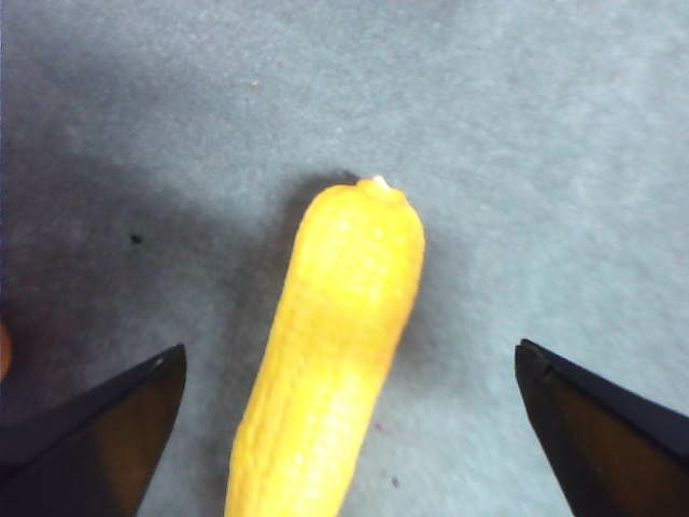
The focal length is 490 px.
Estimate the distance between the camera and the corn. 0.142 m
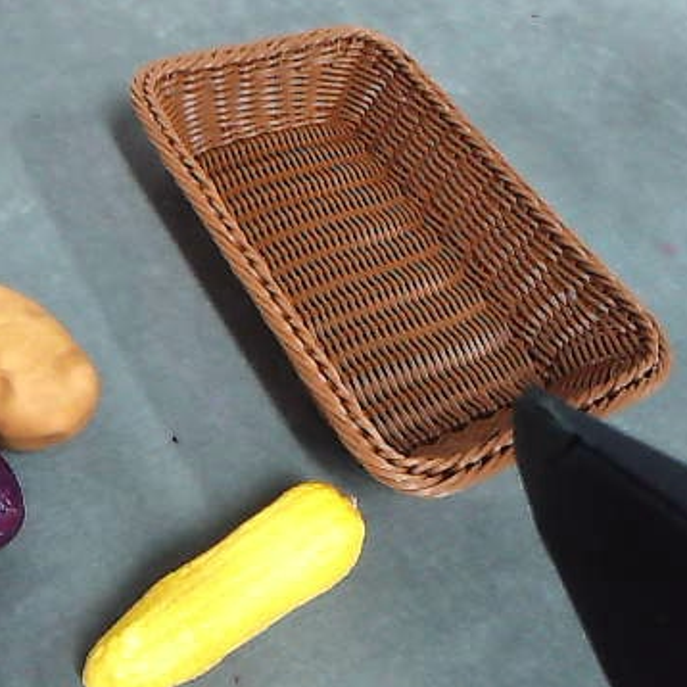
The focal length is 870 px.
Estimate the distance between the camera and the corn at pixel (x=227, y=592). 0.349 m
